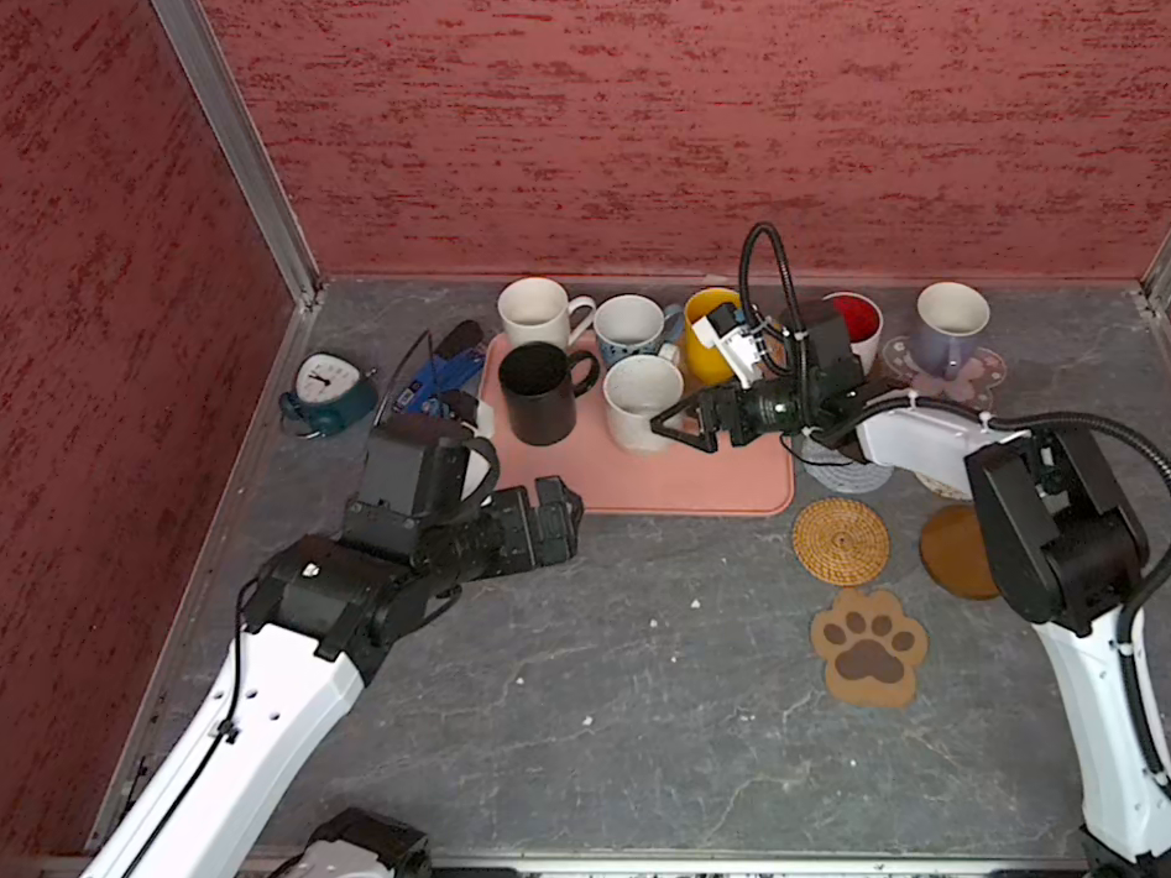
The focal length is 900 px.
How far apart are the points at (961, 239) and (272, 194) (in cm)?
90.5
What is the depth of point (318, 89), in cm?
104.9
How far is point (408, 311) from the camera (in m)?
1.22
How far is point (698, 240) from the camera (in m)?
1.22
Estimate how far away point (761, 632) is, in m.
0.93
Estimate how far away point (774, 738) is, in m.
0.86
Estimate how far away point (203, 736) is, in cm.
45.9
